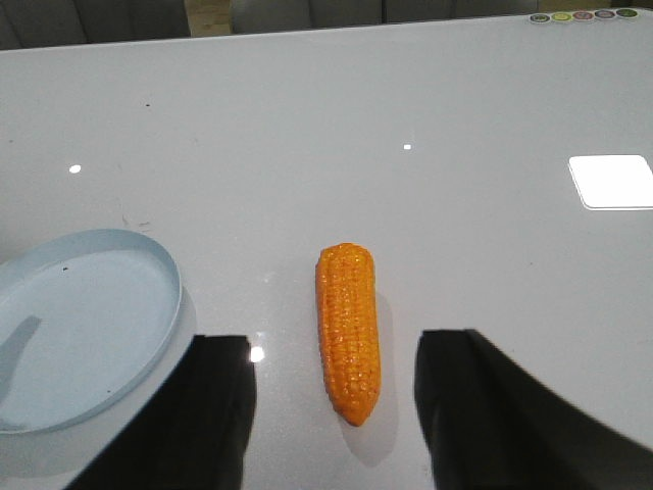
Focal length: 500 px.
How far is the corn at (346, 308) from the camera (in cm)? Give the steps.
Physical size ≈ 13.1 cm
Endpoints: (342, 244), (354, 424)
Size in pixels = √((354 - 342)² + (424 - 244)²) = 180 px
Depth = focal length × physical size / size in pixels = 500 × 13.1 / 180 = 36.4 cm
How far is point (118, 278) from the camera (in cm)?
44.3
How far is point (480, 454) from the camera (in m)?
0.078
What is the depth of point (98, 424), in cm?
35.0
